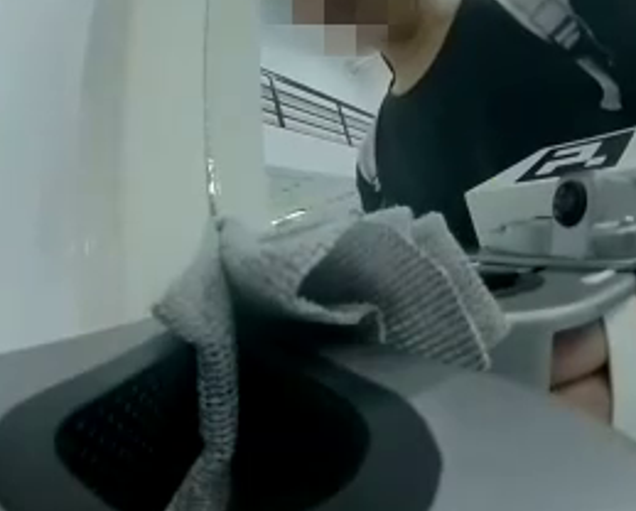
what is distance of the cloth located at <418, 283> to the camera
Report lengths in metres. 0.106 meters.
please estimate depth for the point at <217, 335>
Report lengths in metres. 0.094 meters.
